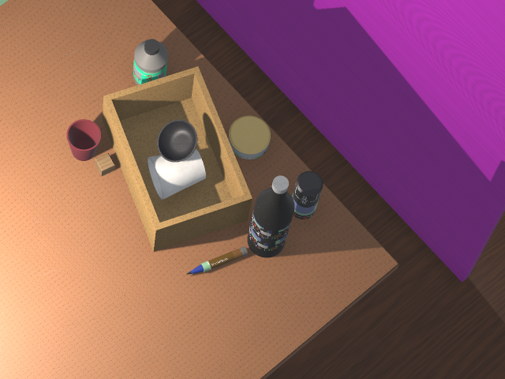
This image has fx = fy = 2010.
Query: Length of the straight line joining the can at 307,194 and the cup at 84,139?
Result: Approximately 48 cm.
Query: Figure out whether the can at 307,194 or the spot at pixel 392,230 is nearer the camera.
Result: The can at 307,194 is closer.
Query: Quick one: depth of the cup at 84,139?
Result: Looks like 404 cm.
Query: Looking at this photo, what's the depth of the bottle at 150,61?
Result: I'd estimate 400 cm.
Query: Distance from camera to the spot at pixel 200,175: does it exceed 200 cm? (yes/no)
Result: yes
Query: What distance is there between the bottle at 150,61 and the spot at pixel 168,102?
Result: 11 cm
